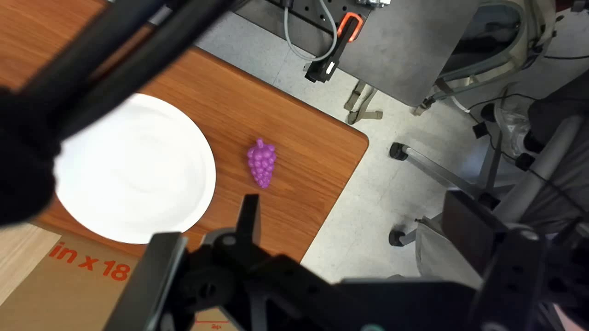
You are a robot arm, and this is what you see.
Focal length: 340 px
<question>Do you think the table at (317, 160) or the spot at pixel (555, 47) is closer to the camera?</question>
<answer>The table at (317, 160).</answer>
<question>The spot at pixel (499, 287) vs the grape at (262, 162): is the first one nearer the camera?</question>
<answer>Yes.</answer>
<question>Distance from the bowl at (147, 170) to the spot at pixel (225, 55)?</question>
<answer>Roughly 852 mm.</answer>
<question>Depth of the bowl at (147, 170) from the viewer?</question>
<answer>Roughly 509 mm.</answer>
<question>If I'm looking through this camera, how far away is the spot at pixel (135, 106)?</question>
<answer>Roughly 464 mm.</answer>
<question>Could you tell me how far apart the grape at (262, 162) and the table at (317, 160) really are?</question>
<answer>Roughly 96 mm.</answer>
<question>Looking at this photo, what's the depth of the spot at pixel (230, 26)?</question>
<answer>Roughly 1225 mm.</answer>
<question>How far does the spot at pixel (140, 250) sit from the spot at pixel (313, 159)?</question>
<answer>Roughly 322 mm.</answer>
